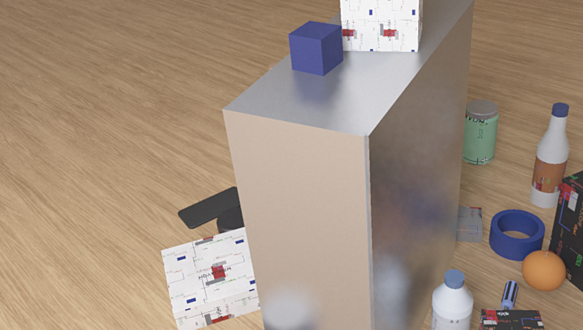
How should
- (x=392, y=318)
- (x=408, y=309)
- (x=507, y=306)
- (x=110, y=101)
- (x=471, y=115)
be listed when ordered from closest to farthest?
1. (x=392, y=318)
2. (x=408, y=309)
3. (x=507, y=306)
4. (x=471, y=115)
5. (x=110, y=101)

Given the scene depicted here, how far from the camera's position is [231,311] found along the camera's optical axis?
1.08 meters

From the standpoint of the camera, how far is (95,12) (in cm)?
263.1

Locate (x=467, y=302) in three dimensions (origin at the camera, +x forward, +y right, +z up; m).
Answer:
(0.909, 0.273, -0.214)

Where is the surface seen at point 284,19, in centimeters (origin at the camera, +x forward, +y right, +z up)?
(231.7, -2.9, 57.6)

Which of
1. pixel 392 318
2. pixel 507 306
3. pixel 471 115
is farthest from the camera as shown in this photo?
pixel 471 115

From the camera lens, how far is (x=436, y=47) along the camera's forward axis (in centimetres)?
74.8

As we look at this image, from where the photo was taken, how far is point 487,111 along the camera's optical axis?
4.351 ft

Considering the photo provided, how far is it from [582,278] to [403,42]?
60.0 centimetres

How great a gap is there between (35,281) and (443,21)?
37.71 inches

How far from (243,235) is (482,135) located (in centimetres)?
59.6

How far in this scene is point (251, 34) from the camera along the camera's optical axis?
2222 mm

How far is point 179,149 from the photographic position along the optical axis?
1.59 m

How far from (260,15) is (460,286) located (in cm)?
172.6

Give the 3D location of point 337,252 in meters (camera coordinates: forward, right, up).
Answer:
(0.707, 0.056, -0.106)

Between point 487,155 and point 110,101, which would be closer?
point 487,155

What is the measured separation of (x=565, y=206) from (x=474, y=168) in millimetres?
375

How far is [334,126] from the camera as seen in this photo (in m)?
0.61

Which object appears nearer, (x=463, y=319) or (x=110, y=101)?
(x=463, y=319)

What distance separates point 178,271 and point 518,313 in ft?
2.03

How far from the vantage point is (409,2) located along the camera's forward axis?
709 millimetres

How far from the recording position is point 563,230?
1047 mm

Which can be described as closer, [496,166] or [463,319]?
[463,319]
